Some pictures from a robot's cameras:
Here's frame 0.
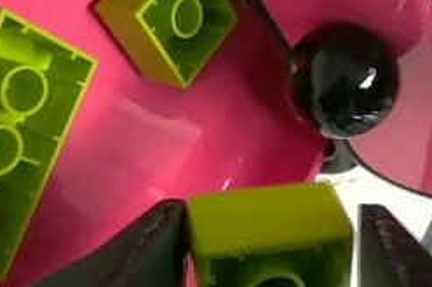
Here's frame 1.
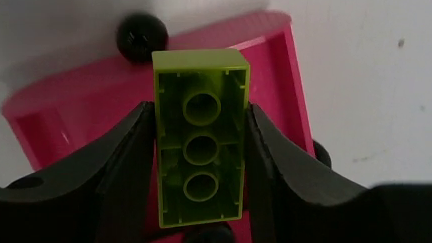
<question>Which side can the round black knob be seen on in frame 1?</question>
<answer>Left.</answer>
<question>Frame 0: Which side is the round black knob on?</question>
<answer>Right.</answer>
